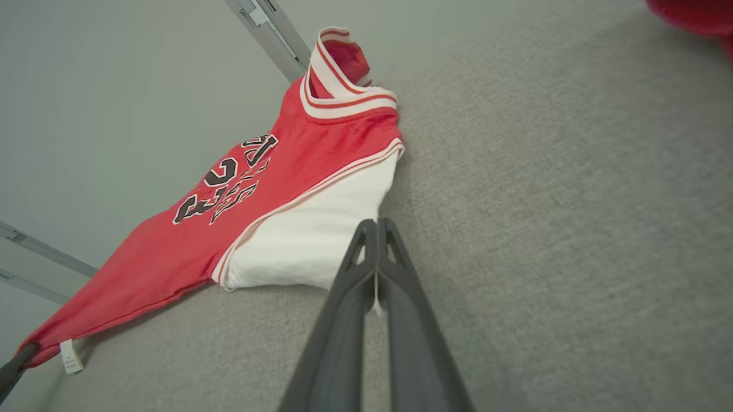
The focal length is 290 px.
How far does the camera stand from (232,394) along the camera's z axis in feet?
0.49

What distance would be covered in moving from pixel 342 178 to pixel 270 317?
93mm

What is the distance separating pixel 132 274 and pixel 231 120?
0.47 metres

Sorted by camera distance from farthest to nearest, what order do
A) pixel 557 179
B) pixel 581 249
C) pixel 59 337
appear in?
pixel 59 337 → pixel 557 179 → pixel 581 249

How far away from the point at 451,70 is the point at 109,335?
405 millimetres

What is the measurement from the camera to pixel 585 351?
0.09m

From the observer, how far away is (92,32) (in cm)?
50.9

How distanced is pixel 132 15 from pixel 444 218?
687 millimetres

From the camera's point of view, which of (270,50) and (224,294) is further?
(270,50)

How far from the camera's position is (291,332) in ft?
0.50

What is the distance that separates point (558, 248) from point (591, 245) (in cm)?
1.0

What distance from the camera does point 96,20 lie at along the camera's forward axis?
19.57 inches

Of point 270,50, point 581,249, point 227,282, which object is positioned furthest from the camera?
point 270,50

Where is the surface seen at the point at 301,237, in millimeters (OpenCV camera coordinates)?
(-36, 18, 160)

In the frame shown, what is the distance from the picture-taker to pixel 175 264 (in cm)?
23.7

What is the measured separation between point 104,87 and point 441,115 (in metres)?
0.74

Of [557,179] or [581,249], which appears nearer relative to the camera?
[581,249]

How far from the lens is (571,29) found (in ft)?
0.62

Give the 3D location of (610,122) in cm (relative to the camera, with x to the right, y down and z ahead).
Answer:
(11.3, -3.9, 13.0)

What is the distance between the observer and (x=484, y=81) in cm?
20.2

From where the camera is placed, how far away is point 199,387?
0.16 metres

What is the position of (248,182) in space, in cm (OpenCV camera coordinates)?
(-11.1, -2.2, 26.9)

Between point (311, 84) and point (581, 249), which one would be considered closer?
point (581, 249)
